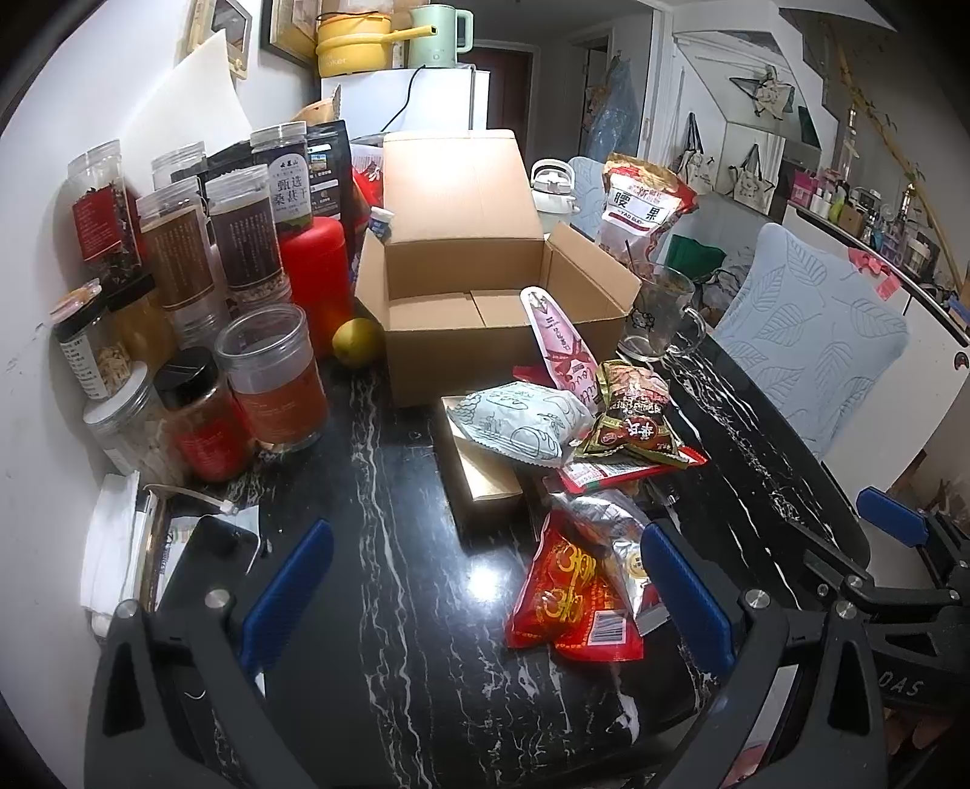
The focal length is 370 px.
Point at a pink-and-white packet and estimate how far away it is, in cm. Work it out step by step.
Location: (567, 357)
Endpoints: (525, 288), (595, 406)
Span in pixels = √((595 − 525)² + (406 − 288)²) = 137 px
Actual span ≈ 12.1 cm
Depth = focal length × actual span ÷ span in pixels = 370 × 12.1 ÷ 137 = 32.7 cm
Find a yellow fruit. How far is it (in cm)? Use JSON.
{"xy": [358, 340], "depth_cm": 36.9}
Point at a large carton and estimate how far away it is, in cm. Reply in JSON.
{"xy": [466, 244], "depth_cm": 48.8}
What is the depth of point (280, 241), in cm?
30.1
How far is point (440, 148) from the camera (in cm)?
50.1
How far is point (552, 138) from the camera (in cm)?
284.6
